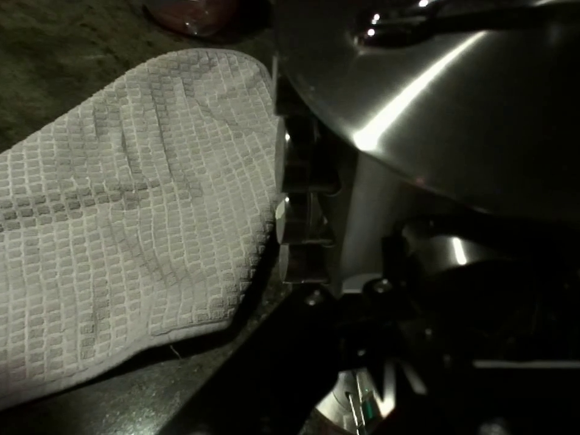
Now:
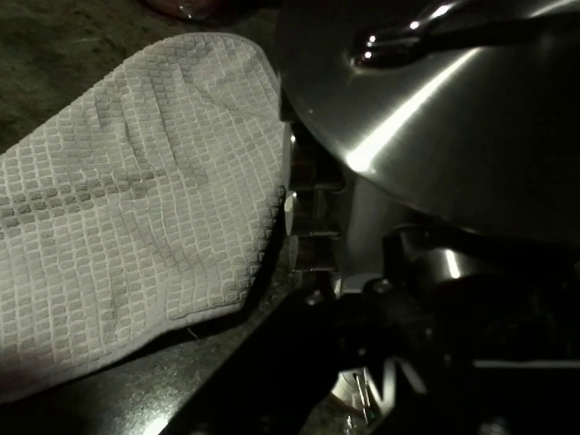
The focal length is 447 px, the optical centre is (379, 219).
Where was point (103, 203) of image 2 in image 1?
[92, 212]
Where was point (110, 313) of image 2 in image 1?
[90, 326]
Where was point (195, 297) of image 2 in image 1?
[180, 313]
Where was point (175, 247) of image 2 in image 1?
[163, 261]
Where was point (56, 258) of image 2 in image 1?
[39, 267]
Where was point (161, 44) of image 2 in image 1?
[164, 57]
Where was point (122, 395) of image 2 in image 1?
[95, 415]
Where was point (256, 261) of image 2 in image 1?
[246, 278]
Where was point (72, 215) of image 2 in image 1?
[59, 223]
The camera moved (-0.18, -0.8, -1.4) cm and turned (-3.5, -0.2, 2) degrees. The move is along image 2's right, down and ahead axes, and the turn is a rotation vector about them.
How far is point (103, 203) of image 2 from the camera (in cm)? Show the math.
Same point in image 1: (92, 212)
Lens distortion: small
Without the rotation = (92, 212) rotated by (3.5, 0.2, -2) degrees = (93, 195)
Disparity in x = 93 − 103 = -10 px
Pixels from centre = 93 − 379 = -286 px
Depth = (focal length × move right − pixels from centre × move ahead) ÷ disparity = (447 × (-0.18) − (-286) × (-1.4)) ÷ (-10) = (-80.46 − 400.4) ÷ (-10) = -480.86 ÷ (-10) = 48.1 cm
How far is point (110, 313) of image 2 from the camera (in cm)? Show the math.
Same point in image 1: (90, 326)
Lens distortion: small
Without the rotation = (90, 326) rotated by (3.5, 0.2, -2) degrees = (99, 307)
Disparity in x = 99 − 110 = -11 px
Pixels from centre = 99 − 379 = -280 px
Depth = (focal length × move right − pixels from centre × move ahead) ÷ disparity = (447 × (-0.18) − (-280) × (-1.4)) ÷ (-11) = (-80.46 − 392) ÷ (-11) = -472.46 ÷ (-11) = 43.0 cm
